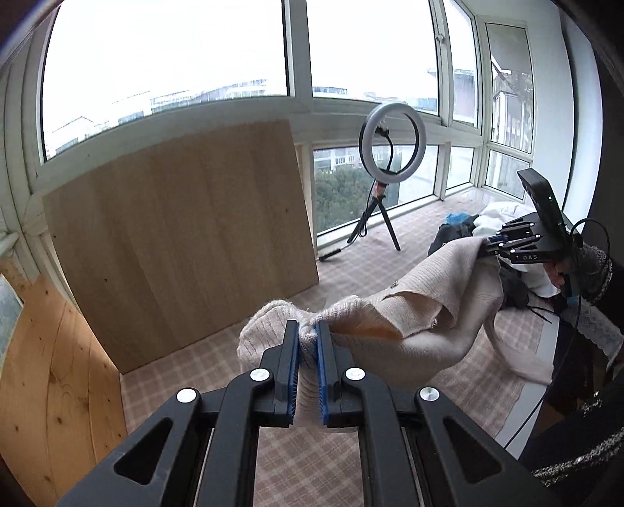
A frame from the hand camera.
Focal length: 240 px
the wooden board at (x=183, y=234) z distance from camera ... 15.9 inches
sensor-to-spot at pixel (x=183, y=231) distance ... 15.8 inches
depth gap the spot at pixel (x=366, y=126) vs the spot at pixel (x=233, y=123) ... 4.8 inches
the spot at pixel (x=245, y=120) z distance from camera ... 16.7 inches
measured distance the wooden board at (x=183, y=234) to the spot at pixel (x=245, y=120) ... 10.3 inches
